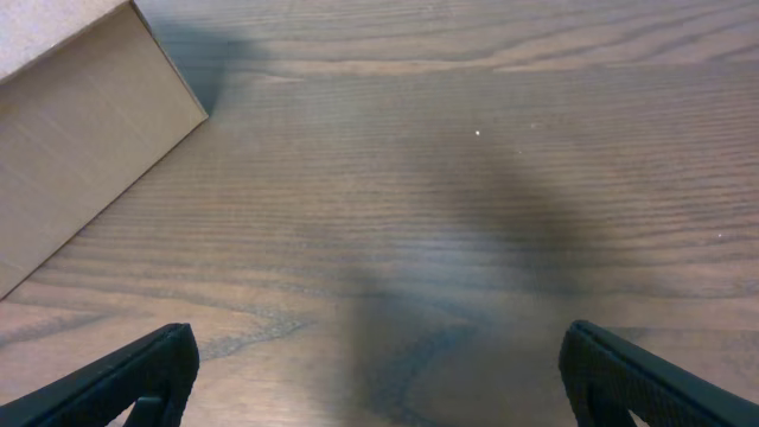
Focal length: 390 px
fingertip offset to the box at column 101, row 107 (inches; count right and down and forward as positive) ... [-6.1, -1.4, 5.8]
